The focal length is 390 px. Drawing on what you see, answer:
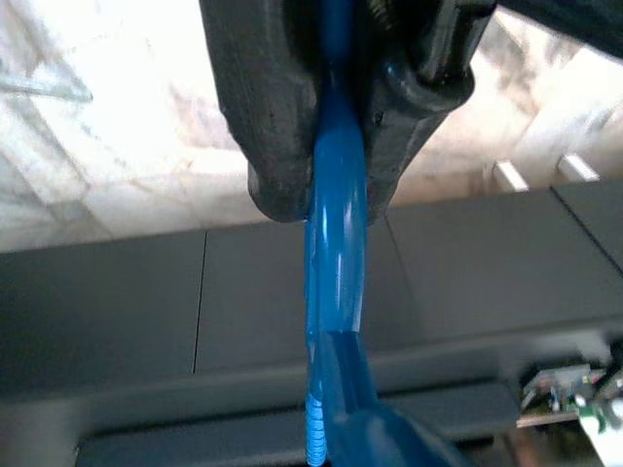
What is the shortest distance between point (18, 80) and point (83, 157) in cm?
19.7

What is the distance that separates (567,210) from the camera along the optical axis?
0.843 m

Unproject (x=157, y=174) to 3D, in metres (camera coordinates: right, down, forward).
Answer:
(-0.404, -0.158, 1.011)

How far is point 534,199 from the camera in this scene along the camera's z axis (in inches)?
34.20

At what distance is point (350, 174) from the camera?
0.202ft

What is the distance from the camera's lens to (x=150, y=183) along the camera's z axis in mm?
1026

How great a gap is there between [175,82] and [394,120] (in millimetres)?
901

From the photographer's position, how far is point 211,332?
65.8 cm

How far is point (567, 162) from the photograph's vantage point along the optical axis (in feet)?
3.585

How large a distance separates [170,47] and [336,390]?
0.887 meters

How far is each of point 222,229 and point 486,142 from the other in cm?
74.3

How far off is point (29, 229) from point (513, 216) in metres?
1.248

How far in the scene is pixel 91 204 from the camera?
1050 millimetres

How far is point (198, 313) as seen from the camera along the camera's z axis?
69.0cm

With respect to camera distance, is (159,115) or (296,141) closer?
(296,141)

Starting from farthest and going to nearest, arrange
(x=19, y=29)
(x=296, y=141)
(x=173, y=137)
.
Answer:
(x=173, y=137) > (x=19, y=29) > (x=296, y=141)

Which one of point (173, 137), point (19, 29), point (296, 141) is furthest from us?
point (173, 137)

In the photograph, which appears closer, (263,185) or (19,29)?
(263,185)

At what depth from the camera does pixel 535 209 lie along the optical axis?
33.46 inches

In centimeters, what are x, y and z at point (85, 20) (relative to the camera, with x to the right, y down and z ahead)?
(-43.5, -41.0, 74.4)

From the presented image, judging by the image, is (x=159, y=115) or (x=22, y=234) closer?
(x=159, y=115)

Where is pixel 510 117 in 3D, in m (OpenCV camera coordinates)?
(0.515, -0.308, 1.012)

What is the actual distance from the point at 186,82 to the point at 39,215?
0.582 metres
